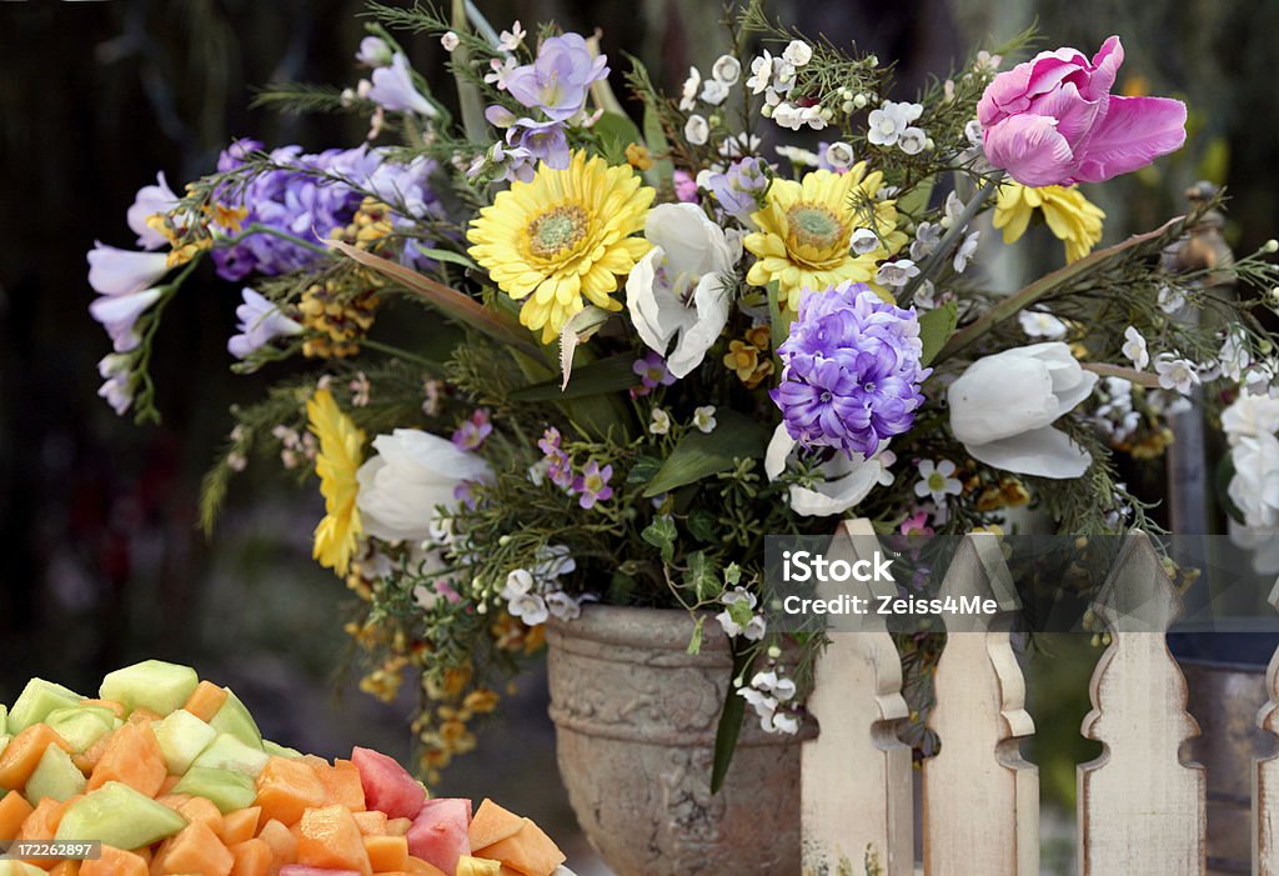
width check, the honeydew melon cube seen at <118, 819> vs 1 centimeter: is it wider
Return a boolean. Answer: True
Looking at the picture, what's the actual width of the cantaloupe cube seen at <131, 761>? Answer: 3.2 centimeters
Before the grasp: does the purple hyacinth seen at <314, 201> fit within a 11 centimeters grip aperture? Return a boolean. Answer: True
